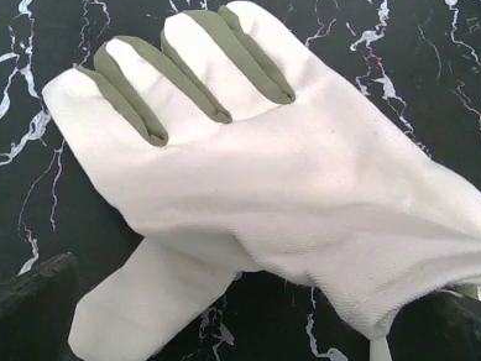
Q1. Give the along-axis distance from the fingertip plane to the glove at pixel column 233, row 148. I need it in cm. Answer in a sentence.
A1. Measured along the approach axis, the fingertips are short of the glove at pixel column 233, row 148 by 8.7 cm.

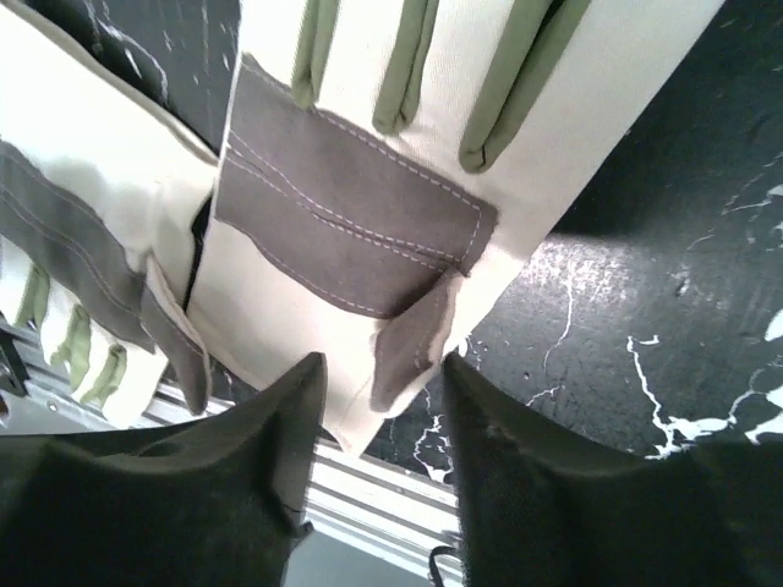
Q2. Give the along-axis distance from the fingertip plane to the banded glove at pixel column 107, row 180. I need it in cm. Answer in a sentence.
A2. Measured along the approach axis, the fingertips are short of the banded glove at pixel column 107, row 180 by 11.9 cm.

